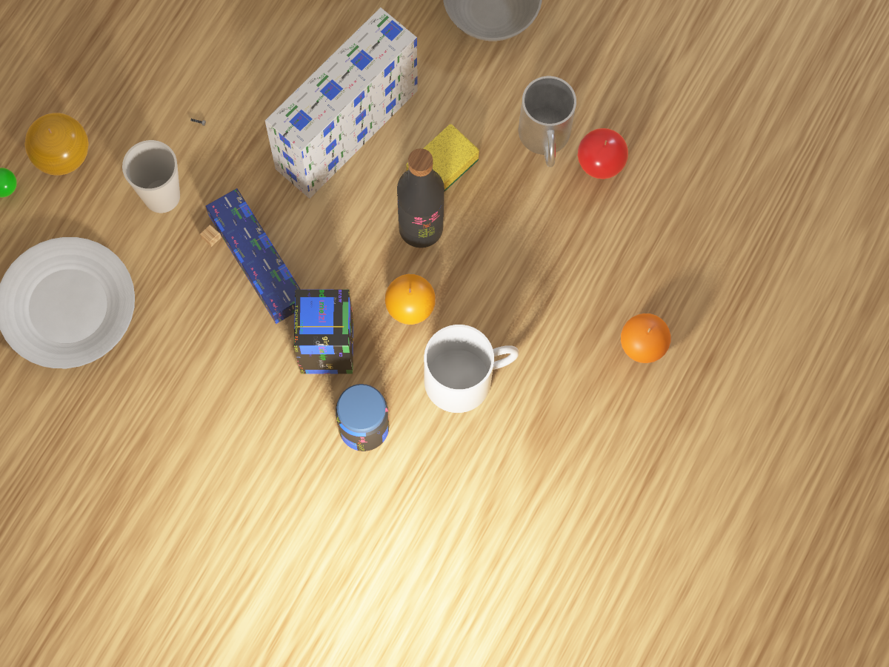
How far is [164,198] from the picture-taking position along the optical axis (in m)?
2.241

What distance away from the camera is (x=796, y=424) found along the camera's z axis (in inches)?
87.49

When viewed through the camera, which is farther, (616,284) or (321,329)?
(616,284)

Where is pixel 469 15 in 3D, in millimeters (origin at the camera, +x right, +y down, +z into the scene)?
(35, -444, 2385)

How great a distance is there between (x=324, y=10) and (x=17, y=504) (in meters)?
0.797

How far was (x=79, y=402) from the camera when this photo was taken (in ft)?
7.283

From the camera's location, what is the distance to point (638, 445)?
2.211m

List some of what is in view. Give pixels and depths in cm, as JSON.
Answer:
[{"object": "bottle", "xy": [420, 201], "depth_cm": 214.2}]

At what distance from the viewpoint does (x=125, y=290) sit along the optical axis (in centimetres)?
224.8

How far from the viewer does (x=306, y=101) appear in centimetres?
217.1

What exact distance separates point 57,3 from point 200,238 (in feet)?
1.342

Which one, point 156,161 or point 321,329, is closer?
point 321,329

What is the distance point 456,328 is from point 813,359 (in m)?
0.482

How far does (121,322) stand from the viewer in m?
2.235

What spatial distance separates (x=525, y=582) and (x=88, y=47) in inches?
37.45

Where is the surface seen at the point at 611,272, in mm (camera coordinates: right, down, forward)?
(223, -82, 2281)

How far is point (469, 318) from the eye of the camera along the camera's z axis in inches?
88.96
